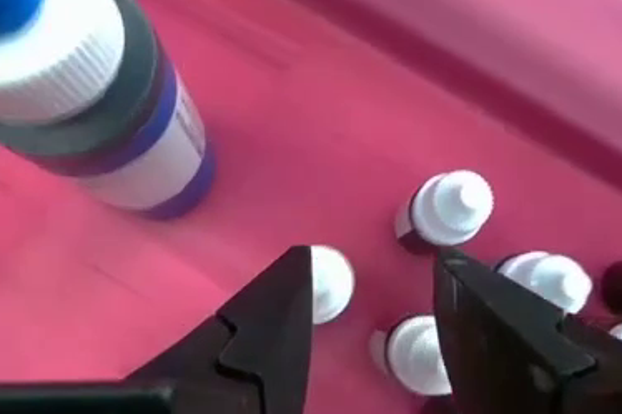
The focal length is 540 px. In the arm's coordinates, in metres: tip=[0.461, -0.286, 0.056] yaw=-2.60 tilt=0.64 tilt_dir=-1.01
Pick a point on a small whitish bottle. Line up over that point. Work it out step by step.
Small whitish bottle: pixel (330, 283)
Where the gripper would land: (364, 286)
Gap right in the image ≈ -0.010 m
Gap up in the image ≈ -0.002 m
Image right, in the arm's axes = (cos(yaw), sin(yaw)) = (cos(-2.60), sin(-2.60)) = (-0.857, -0.516)
Image up, in the arm's axes = (-sin(yaw), cos(yaw)) = (0.516, -0.857)
Move = gap right × image right + gap up × image up = -0.010 × (-0.857, -0.516) + (-0.002) × (0.516, -0.857) = (0.008, 0.007) m
New position = tip + move = (0.461, -0.286) + (0.008, 0.007) = (0.469, -0.279) m
Distance to move = √(0.008² + 0.007²) = 0.011 m
Already lined up (within 0.02 m)? 0.011 < 0.02, so yes
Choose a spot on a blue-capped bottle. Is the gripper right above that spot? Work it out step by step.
Blue-capped bottle: pixel (52, 54)
Where the gripper would land: (364, 286)
Gap right in the image ≈ -0.047 m
Gap up in the image ≈ 0.024 m
Image right, in the arm's axes = (cos(yaw), sin(yaw)) = (cos(-2.60), sin(-2.60)) = (-0.857, -0.516)
Image up, in the arm's axes = (-sin(yaw), cos(yaw)) = (0.516, -0.857)
Move = gap right × image right + gap up × image up = -0.047 × (-0.857, -0.516) + 0.024 × (0.516, -0.857) = (0.053, 0.004) m
New position = tip + move = (0.461, -0.286) + (0.053, 0.004) = (0.514, -0.282) m
Distance to move = √(0.053² + 0.004²) = 0.053 m
Lined up (within 0.02 m)? 0.053 ≥ 0.02, so no
